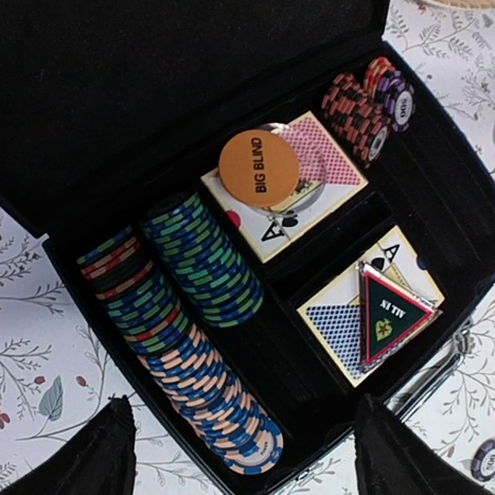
how much to move the arm left or right and up or down so it lines up with the lid @ <50, 92>
A) right 3.6in and down 3.4in
B) left 3.6in and up 3.4in
C) right 3.6in and up 3.4in
D) left 3.6in and down 3.4in
B)
Is the robot's tool lined up with the green triangular marker @ <393, 312>, allowing 2in of error?
A) Yes
B) No
B)
Tell me how much farther the gripper must advance to line up with the lid @ <50, 92>.
A) 6.8in
B) 1.1in
C) 3.7in
D) 2.0in
C)
